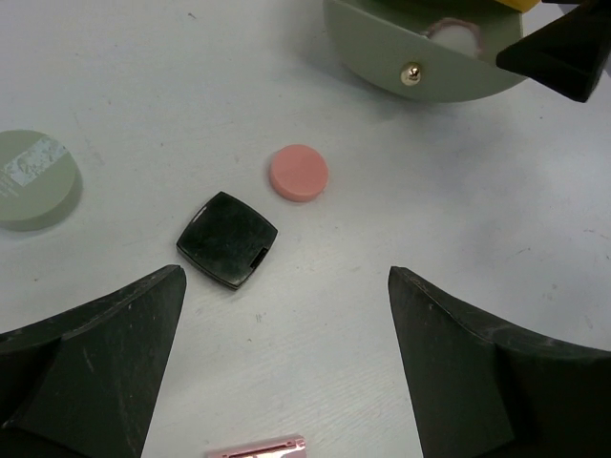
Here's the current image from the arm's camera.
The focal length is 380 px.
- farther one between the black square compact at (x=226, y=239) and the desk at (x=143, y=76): desk
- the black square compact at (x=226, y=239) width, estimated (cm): 6.6
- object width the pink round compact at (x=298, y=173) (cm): 5.9
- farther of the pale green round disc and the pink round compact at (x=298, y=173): pink round compact
